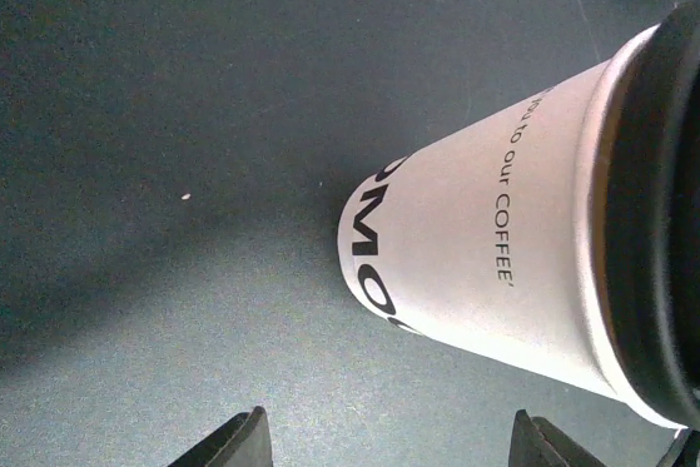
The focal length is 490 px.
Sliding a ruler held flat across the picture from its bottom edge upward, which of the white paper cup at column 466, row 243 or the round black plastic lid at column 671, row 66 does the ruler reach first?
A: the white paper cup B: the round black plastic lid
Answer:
A
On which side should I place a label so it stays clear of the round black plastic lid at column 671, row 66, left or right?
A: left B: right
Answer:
A
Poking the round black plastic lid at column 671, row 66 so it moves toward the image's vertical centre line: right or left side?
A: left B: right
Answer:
B
